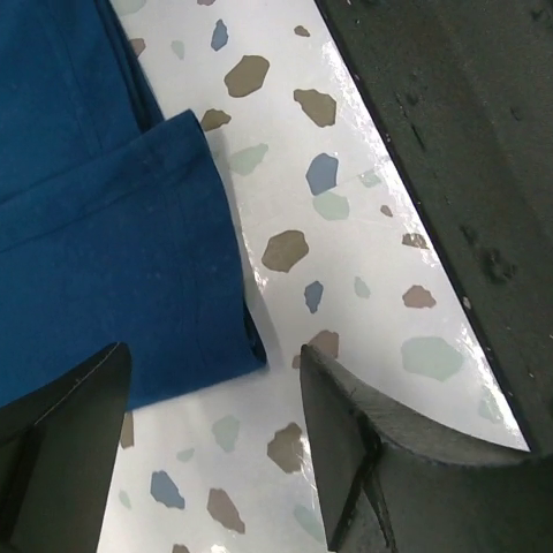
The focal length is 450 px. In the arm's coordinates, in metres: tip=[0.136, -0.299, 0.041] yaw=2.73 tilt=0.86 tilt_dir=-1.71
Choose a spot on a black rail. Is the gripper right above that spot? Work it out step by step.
Black rail: at (462, 173)
Spot straight below the gripper: (240, 340)
Gap right in the picture ≈ 0.079 m
Gap up in the picture ≈ 0.063 m
Picture right, in the arm's axes = (cos(yaw), sin(yaw)) = (cos(2.73), sin(2.73)) = (-0.916, 0.400)
Picture up, in the arm's axes = (-sin(yaw), cos(yaw)) = (-0.400, -0.916)
Move = gap right × picture right + gap up × picture up = 0.079 × (-0.916, 0.400) + 0.063 × (-0.400, -0.916) = (-0.098, -0.026) m
Target = tip + move = (0.136, -0.299) + (-0.098, -0.026) = (0.038, -0.325) m
Distance to move = √((-0.098)² + (-0.026)²) = 0.101 m
Lined up (within 0.02 m)? 0.101 ≥ 0.02, so no
